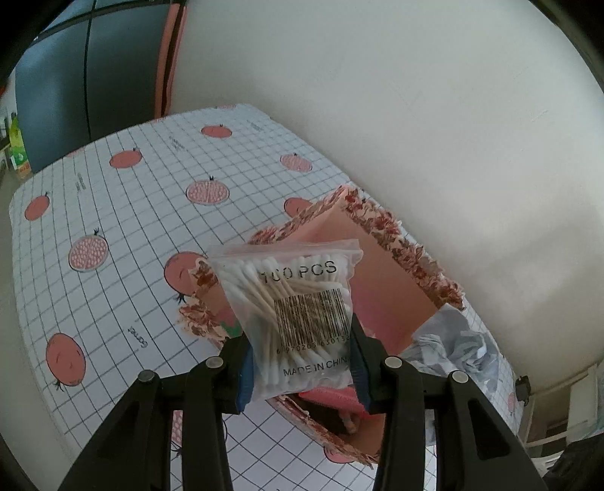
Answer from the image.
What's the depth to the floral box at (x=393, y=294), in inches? 13.3 in
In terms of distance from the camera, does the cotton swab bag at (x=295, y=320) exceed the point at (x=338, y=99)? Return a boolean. False
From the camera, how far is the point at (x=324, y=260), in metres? 0.111 m
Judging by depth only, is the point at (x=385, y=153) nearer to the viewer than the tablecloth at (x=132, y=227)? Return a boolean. False
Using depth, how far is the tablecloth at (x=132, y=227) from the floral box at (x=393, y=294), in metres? 0.412 m
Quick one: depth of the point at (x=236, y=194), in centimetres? 38.0 cm
